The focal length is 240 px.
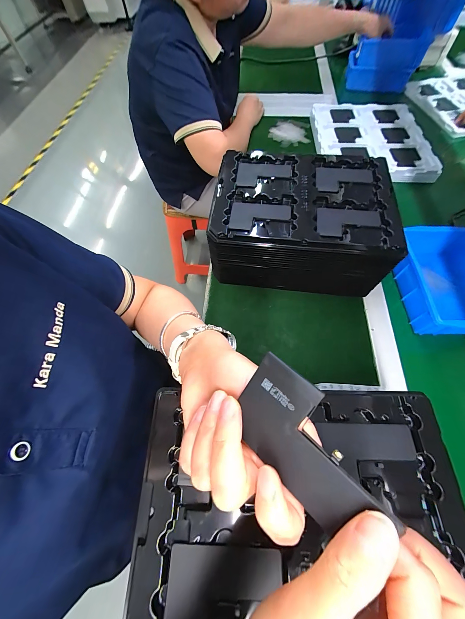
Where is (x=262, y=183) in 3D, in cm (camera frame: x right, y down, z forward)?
(5.2, -21.6, 40.8)

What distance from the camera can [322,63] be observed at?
3.106 feet

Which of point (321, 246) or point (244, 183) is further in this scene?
point (244, 183)

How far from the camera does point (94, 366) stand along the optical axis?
8.93 inches

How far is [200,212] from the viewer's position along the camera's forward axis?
2.903ft

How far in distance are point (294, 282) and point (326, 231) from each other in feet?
0.351

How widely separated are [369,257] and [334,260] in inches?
1.89

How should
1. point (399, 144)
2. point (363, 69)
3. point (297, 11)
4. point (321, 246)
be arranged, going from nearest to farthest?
1. point (321, 246)
2. point (399, 144)
3. point (297, 11)
4. point (363, 69)

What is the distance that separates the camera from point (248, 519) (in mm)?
214

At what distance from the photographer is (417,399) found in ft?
0.820

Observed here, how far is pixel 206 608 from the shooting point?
192mm

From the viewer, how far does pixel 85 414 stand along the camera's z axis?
8.24 inches

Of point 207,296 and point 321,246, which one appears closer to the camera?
point 321,246

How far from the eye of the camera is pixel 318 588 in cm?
10.5

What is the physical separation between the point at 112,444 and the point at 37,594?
102 millimetres

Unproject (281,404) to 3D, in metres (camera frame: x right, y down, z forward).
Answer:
(0.029, 0.055, 0.139)

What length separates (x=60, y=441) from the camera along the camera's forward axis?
0.626 feet

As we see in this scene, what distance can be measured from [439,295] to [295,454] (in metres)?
0.496

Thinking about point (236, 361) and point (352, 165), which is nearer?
point (236, 361)

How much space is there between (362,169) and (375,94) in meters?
0.718

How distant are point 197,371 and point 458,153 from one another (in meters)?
1.062

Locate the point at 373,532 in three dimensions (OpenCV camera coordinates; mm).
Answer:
(63, 100, 106)

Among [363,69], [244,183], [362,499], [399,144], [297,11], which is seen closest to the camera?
[362,499]
